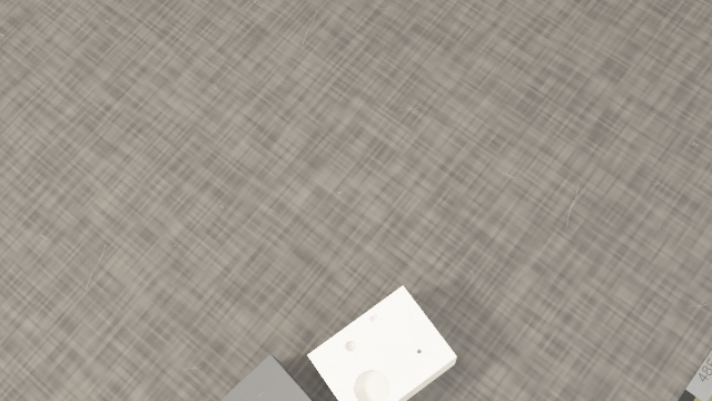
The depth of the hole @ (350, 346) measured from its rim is 0.4 cm.
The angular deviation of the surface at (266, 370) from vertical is 90°.
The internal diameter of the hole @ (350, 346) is 1.0 cm.
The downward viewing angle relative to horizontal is 70°.
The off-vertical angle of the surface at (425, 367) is 90°.
